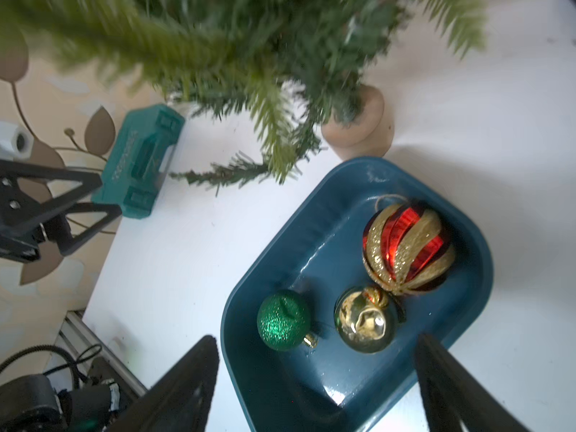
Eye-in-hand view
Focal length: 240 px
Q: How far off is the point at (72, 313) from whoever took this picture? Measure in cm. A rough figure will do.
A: Approximately 64 cm.
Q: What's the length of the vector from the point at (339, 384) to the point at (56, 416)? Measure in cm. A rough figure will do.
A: Around 38 cm.
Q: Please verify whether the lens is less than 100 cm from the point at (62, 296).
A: Yes
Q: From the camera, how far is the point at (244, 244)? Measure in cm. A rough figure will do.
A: I'd say 38 cm.
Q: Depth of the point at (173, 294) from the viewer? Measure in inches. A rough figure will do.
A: Looks like 17 in.
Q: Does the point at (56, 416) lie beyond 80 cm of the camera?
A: No
